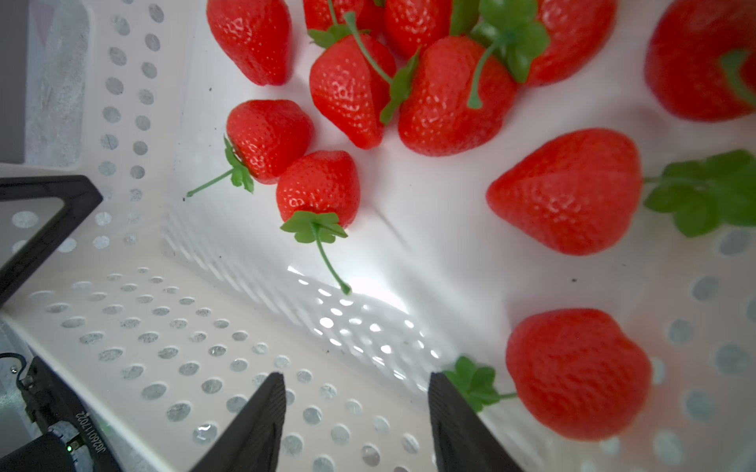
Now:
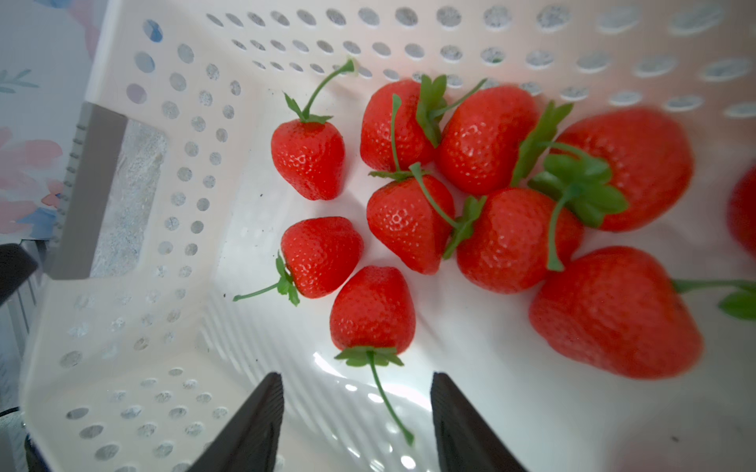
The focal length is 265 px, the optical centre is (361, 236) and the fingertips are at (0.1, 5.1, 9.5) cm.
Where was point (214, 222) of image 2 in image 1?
[162, 120]
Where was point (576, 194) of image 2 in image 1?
[507, 40]
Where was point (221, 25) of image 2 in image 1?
out of view
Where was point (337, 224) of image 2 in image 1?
[284, 105]
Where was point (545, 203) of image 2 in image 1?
[476, 50]
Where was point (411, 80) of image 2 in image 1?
out of view
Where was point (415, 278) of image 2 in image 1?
[363, 159]
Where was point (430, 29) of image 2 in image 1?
out of view
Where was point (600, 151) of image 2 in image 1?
out of view
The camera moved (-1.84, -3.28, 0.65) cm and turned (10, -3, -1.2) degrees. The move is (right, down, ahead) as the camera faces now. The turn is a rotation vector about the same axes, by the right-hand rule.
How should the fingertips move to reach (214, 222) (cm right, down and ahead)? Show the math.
Match in image 1: (162, 120)
Lens distortion: small, but non-square pixels can throw off triangulation
Depth by eye ≈ 18.6 cm
Right of the camera = (x − centre x) × depth / focal length = (214 − 361) × 18.6 / 265 = -10.3 cm
Down from the camera = (y − centre y) × depth / focal length = (222 − 236) × 18.6 / 265 = -1.0 cm
Offset = (right, down, depth) − fingertips = (-10.3, -1.0, 18.6) − (0.1, 5.1, 9.5) = (-10.4, -6.1, 9.1) cm
Between the fingers? no
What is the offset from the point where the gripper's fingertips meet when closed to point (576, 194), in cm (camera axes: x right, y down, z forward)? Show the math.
Match in image 1: (507, 40)
Lens distortion: small, but non-square pixels can throw off triangulation
Depth by eye ≈ 9.3 cm
Right of the camera = (x − centre x) × depth / focal length = (576 − 361) × 9.3 / 265 = 7.5 cm
Down from the camera = (y − centre y) × depth / focal length = (194 − 236) × 9.3 / 265 = -1.5 cm
Offset = (right, down, depth) − fingertips = (7.5, -1.5, 9.3) − (0.1, 5.1, 9.5) = (7.4, -6.6, -0.2) cm
Between the fingers? no
